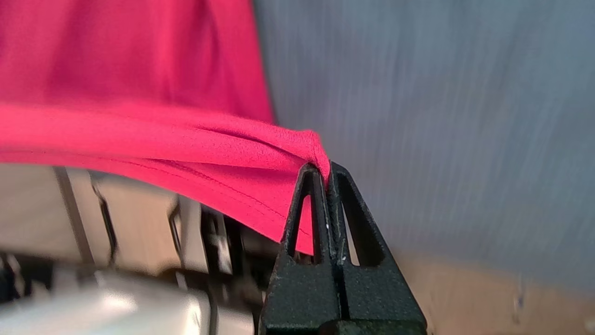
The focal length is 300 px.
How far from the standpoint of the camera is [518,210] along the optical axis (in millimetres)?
183

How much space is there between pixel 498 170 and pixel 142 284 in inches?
18.67

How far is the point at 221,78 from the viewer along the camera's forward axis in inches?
7.79

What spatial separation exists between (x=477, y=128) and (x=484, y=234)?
82 millimetres

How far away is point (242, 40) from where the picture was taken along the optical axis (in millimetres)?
187

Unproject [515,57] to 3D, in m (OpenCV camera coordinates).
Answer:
(0.107, -0.055, 0.146)

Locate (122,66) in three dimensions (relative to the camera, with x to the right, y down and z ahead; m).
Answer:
(-0.122, -0.070, 0.204)

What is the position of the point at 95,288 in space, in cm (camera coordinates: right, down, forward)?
(-30.5, 18.0, 44.6)

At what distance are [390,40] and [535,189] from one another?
0.120 metres

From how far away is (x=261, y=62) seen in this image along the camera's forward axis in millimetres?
197

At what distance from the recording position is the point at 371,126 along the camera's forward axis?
18.8 centimetres

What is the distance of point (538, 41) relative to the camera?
0.459 feet

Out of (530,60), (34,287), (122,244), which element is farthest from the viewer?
(122,244)

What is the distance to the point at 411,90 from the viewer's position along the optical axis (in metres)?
0.171

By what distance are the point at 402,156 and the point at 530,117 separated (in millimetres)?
68

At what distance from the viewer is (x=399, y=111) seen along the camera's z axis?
0.178 metres

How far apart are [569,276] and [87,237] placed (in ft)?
5.753

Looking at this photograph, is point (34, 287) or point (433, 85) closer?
point (433, 85)

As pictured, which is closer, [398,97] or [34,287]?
[398,97]

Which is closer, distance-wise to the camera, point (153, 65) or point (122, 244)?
point (153, 65)

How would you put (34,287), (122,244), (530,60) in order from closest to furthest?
(530,60) < (34,287) < (122,244)

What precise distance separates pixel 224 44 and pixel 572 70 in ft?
0.605

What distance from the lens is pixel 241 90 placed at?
0.204 meters
